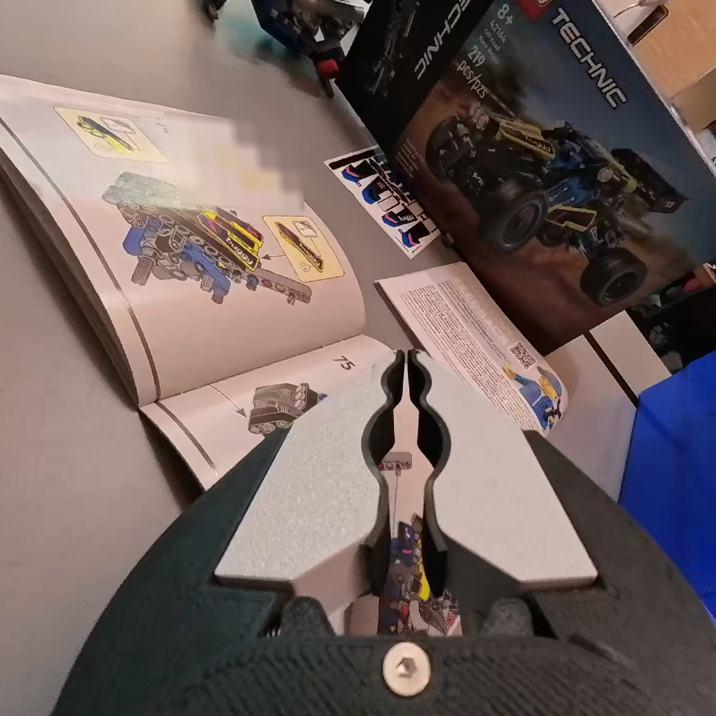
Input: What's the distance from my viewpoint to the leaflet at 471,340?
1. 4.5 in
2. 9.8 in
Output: 2.
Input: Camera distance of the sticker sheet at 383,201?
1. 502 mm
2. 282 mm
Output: 2.
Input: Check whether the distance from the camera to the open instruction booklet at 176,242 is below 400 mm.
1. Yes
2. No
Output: 1.
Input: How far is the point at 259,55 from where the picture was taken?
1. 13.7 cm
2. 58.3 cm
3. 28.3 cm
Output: 3.
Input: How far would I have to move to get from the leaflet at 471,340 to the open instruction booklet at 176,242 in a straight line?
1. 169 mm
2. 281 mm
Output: 1.
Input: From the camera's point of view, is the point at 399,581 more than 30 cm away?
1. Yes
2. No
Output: 2.
